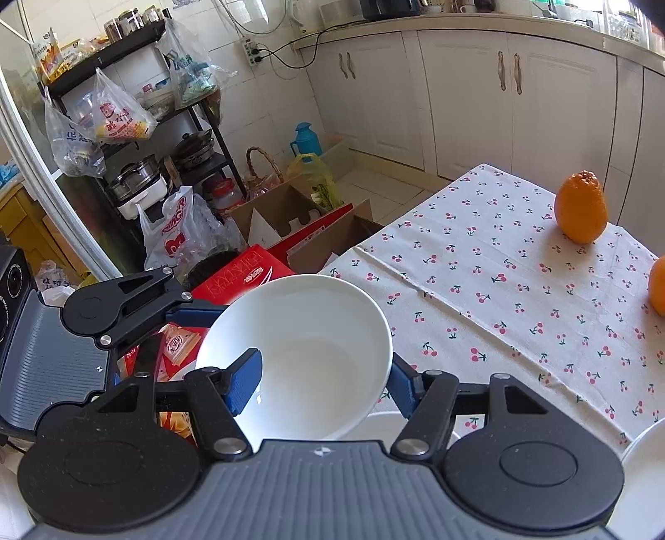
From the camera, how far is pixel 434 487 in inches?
1.74

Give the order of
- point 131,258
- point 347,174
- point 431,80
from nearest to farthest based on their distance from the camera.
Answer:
point 431,80 < point 131,258 < point 347,174

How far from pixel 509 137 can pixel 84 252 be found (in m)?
1.470

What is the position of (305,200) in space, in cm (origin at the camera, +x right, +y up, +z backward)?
(-6.3, 30.9, -110.5)

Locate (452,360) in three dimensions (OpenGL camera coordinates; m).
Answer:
(0.123, -0.071, -0.267)

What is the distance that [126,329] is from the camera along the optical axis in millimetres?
154

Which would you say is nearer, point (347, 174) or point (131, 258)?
point (131, 258)

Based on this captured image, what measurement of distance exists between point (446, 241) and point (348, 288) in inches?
10.31

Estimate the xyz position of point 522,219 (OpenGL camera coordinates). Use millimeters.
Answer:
(280, 92, -361)

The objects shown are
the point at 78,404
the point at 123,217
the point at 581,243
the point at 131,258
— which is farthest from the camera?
the point at 131,258

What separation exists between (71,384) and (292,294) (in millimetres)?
139

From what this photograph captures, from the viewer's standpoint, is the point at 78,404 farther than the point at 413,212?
No

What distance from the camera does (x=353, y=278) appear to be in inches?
14.49

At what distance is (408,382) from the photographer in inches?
4.20

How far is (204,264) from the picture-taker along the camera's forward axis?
3.368 feet

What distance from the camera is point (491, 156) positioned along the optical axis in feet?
3.248

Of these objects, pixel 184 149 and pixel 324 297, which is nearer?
pixel 324 297

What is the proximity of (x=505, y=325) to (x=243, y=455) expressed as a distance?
29.6 centimetres

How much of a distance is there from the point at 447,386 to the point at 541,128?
1.088 metres

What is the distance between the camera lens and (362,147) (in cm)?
164.2

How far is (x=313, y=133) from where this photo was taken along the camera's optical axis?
1559 mm

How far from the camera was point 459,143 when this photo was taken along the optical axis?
1.083m

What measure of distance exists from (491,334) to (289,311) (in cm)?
20.7
